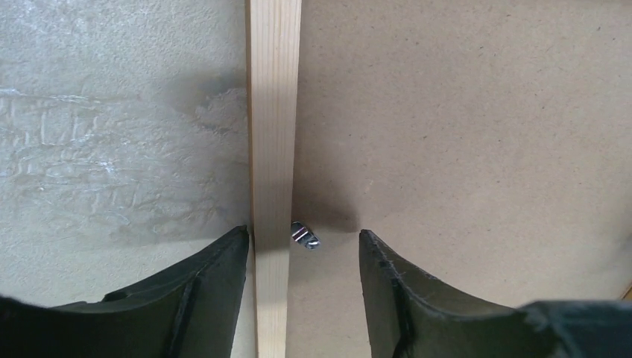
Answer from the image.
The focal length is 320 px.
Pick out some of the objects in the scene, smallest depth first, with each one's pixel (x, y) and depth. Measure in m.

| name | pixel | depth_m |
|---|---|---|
| wooden strip | [273, 26] | 0.101 |
| small metal screw | [300, 233] | 0.153 |

